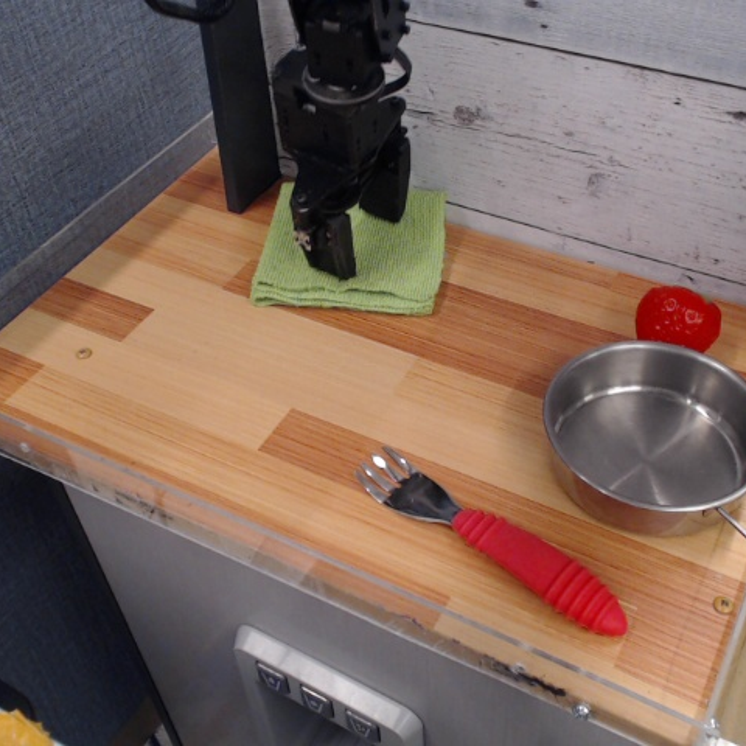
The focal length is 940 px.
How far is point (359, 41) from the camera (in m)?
0.428
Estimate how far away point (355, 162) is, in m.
0.480
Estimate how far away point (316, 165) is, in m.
0.486
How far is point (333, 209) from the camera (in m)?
0.487
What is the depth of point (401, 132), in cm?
53.1
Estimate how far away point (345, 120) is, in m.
0.459
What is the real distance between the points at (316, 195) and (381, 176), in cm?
7.7
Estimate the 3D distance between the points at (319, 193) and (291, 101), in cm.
4.7
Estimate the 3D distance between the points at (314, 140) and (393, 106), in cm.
6.0
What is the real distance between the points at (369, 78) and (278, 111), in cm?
5.6
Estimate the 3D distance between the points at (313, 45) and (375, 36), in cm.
2.9
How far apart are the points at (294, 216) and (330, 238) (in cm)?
2.2
